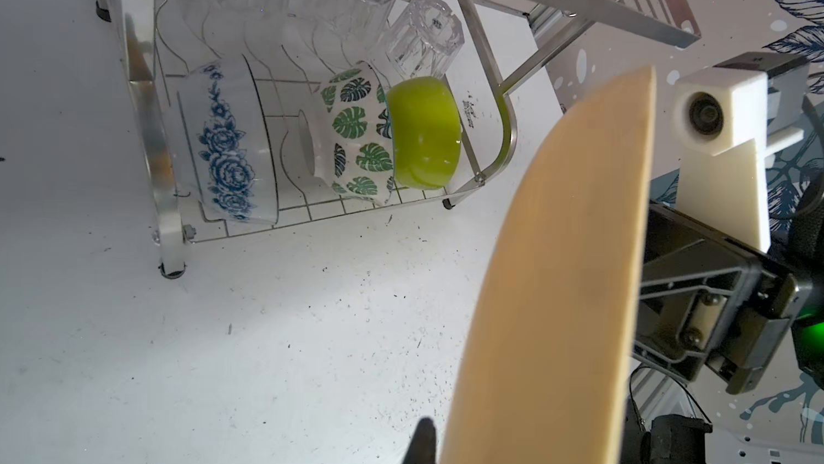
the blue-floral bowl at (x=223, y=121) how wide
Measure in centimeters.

roughly 4.7 cm

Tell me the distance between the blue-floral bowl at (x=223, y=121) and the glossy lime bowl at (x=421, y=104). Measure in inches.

Best guess: 6.6 in.

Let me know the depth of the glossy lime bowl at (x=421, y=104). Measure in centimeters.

About 34.5 cm.

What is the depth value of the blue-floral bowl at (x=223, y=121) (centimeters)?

22.4 cm or so.

